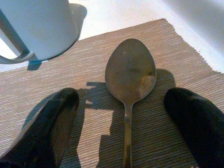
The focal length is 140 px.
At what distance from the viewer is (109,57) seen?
13.8cm

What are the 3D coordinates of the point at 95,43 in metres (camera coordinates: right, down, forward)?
(-0.018, -0.042, 0.153)

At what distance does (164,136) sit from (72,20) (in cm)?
13.9

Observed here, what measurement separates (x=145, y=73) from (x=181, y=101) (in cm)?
3.8

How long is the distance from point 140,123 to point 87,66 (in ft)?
0.238

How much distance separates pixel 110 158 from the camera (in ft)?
0.287

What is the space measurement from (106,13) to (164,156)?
0.180 meters

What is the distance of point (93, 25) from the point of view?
0.178 metres

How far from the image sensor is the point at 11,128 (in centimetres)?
10.8

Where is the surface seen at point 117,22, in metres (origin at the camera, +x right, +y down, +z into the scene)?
(0.007, -0.074, 0.173)

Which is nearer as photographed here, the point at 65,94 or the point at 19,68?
the point at 65,94

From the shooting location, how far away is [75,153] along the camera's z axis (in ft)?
0.303

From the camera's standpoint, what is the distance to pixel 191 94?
0.269 feet

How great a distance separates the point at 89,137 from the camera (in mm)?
96

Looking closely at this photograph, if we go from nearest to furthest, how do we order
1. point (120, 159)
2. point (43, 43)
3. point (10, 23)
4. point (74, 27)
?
point (120, 159), point (10, 23), point (43, 43), point (74, 27)

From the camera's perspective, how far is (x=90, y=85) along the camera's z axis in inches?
4.76

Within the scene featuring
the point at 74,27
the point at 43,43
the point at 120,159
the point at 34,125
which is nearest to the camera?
the point at 34,125

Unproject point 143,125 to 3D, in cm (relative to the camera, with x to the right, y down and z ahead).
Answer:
(2.1, 3.0, 9.6)

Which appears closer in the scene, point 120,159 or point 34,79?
point 120,159

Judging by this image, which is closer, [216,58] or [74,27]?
[216,58]

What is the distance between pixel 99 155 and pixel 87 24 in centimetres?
15.3

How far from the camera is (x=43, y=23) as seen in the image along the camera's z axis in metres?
0.121

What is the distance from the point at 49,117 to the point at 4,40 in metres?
0.101
